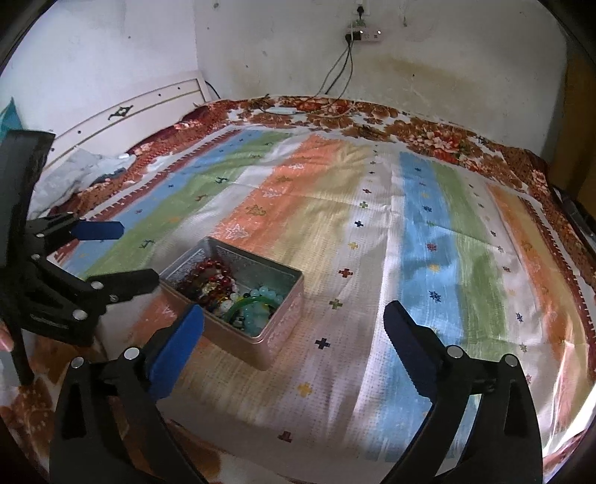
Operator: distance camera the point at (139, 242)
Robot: 14 inches.
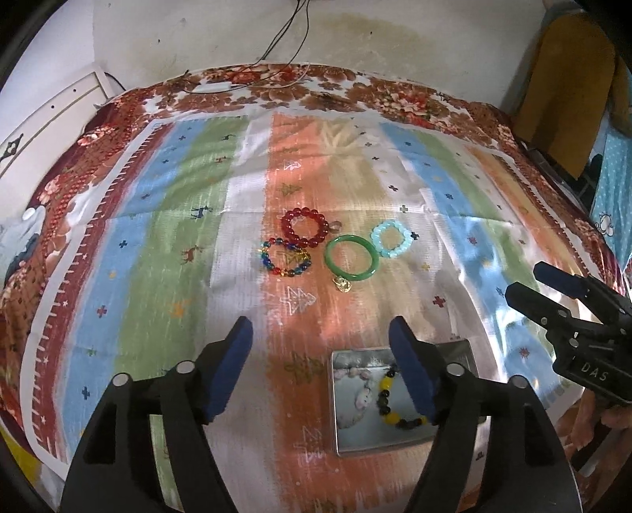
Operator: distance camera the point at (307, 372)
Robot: 9 inches.
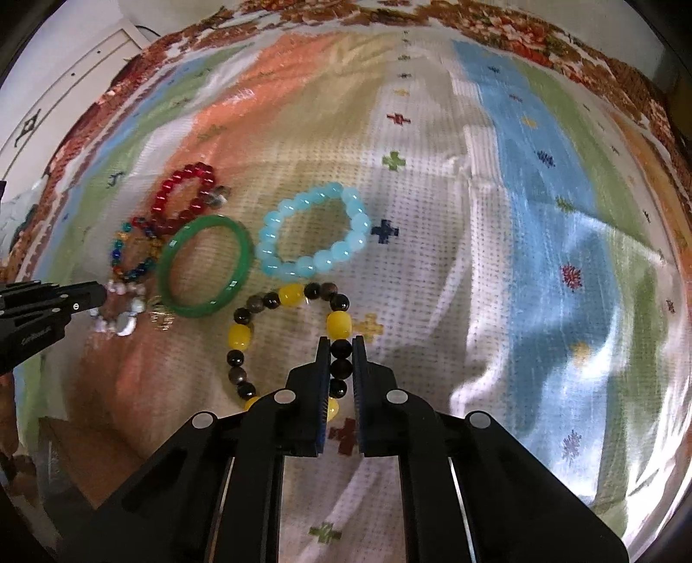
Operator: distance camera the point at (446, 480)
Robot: 2 inches.
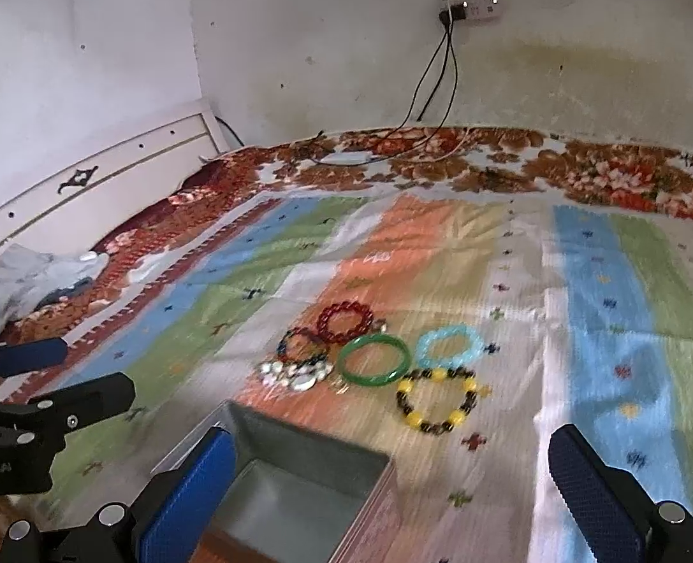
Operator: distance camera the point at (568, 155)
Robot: 33 inches.
